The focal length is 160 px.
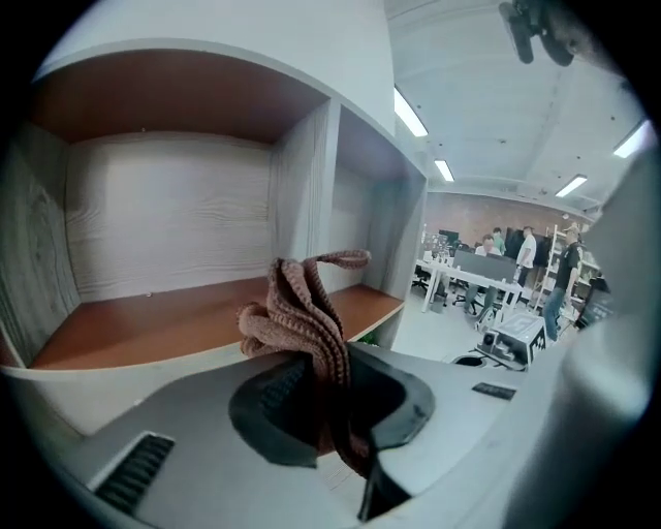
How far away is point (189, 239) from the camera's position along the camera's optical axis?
158 mm

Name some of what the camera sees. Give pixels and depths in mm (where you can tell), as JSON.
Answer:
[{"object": "brown board", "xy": [144, 322]}, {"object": "cloth", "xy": [303, 307], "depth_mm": 87}]

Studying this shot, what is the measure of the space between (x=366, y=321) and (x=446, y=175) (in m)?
4.016

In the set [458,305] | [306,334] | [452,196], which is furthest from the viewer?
[452,196]

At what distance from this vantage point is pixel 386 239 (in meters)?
0.347

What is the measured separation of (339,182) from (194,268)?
292 millimetres

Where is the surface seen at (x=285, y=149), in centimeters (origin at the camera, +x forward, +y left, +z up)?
(15.5, 5.3, 13.5)

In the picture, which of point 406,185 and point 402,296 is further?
point 402,296

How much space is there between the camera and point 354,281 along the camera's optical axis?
15.66 inches

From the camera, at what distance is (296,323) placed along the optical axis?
8.2 centimetres

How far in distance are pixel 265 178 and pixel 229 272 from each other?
14.7 centimetres

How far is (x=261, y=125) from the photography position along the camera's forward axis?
0.139 m

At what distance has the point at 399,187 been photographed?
30.4 cm

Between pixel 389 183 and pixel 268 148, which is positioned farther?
pixel 389 183

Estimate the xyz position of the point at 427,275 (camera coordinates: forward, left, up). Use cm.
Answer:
(297.8, -203.5, -23.8)

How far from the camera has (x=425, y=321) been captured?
76.79 inches

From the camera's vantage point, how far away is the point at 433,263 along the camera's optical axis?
2.017 meters

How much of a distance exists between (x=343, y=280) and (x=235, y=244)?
9.73 inches
